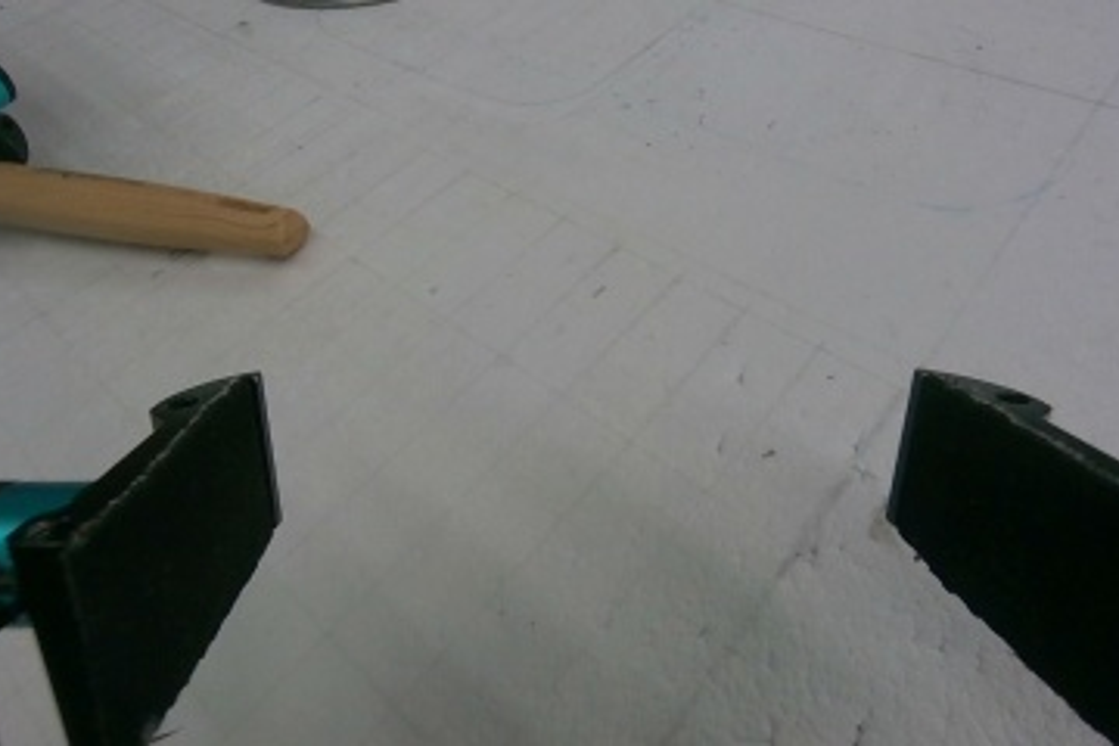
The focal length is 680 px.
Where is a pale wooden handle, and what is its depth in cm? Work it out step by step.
Pixel: (104, 209)
Opposite edges: (122, 239), (130, 181)
Size in the image = √((130 - 122)² + (239 - 181)²) = 59 px
Actual size ≈ 1.7 cm
Depth = focal length · actual size / size in the image = 680 · 1.7 / 59 = 19.6 cm
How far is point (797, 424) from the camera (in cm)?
14.4
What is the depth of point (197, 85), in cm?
26.0
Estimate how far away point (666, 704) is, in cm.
11.6
